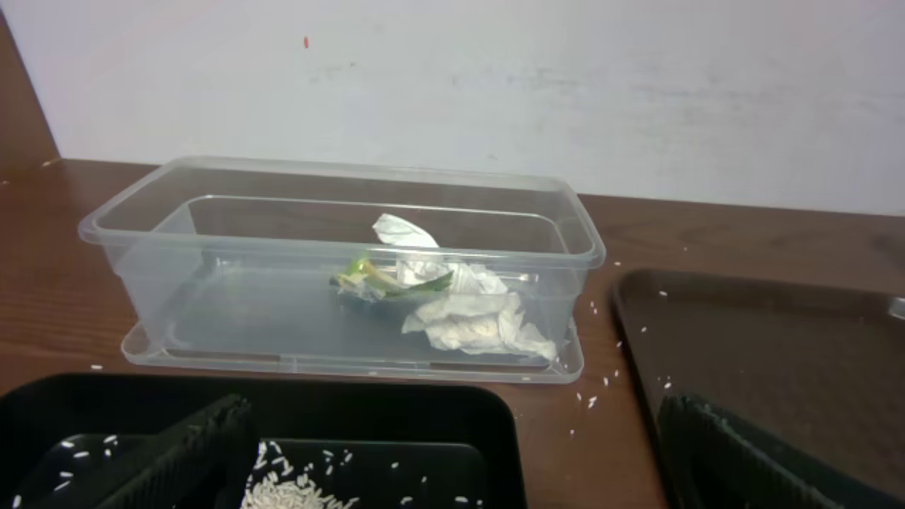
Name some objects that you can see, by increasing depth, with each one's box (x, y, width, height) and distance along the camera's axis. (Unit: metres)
black tray: [0, 375, 526, 134], 0.273 m
clear plastic container: [79, 157, 526, 226], 0.278 m
green vegetable scrap: [331, 257, 123, 44], 0.284 m
crumpled white tissue: [373, 213, 183, 148], 0.307 m
black tray: [614, 270, 291, 231], 0.352 m

